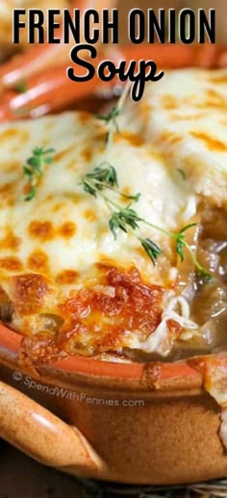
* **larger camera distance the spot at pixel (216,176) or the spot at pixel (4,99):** The spot at pixel (4,99)
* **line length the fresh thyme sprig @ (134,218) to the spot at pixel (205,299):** 3.9 cm
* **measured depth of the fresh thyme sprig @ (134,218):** 46.0 cm
